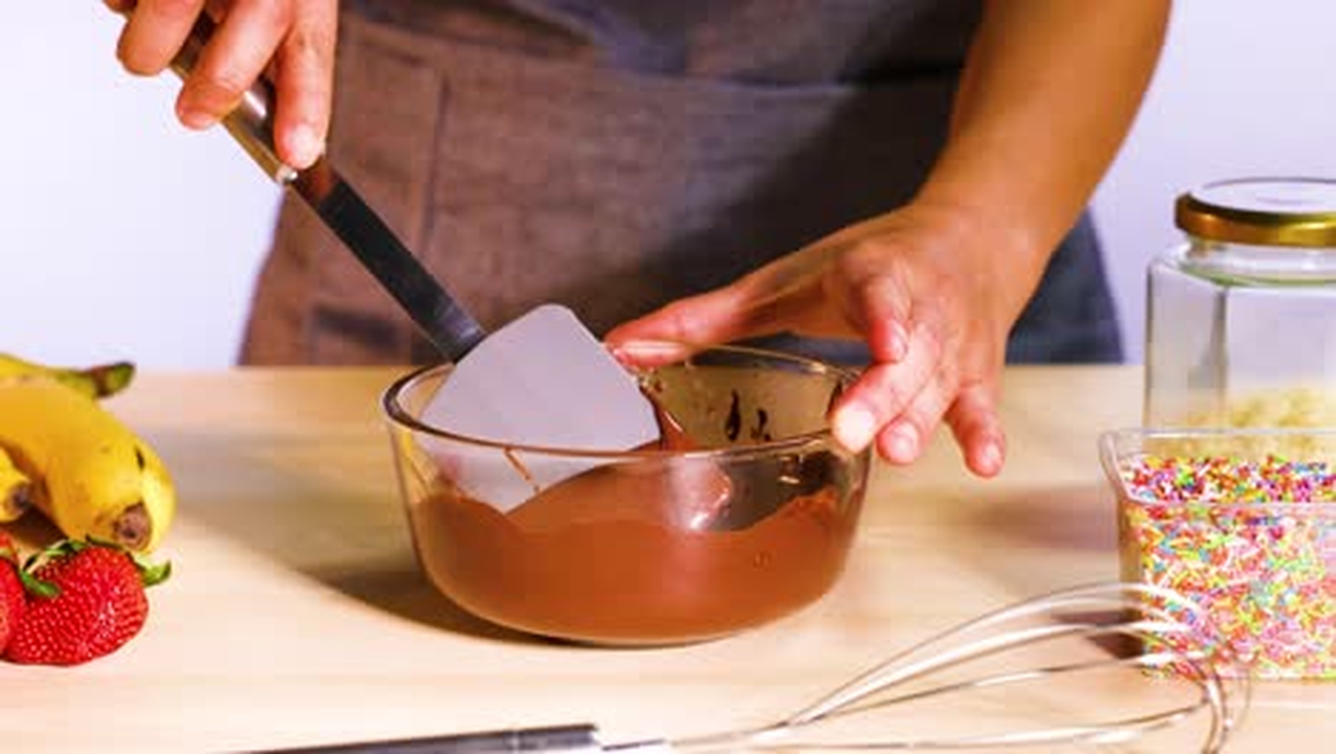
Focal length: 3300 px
Planning a pinch grasp on the white silicone spatula: how wide is it in centimetres? Return JSON. -> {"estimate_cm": 5.7}
Need the glass mixing bowl seen at (x=640, y=504)'s length. I need it in centimetres. Return JSON. -> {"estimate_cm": 16.3}
Can you tell how far the white silicone spatula is from the camera in centimetres? Return JSON. -> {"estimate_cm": 123.3}
Let me check the distance from the glass mixing bowl seen at (x=640, y=504) to the white silicone spatula seen at (x=486, y=372). I need it in centimetres. Return JSON. -> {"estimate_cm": 10.2}
Give me the depth of the glass mixing bowl seen at (x=640, y=504). I need it in centimetres. Return JSON. -> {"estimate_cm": 116.3}
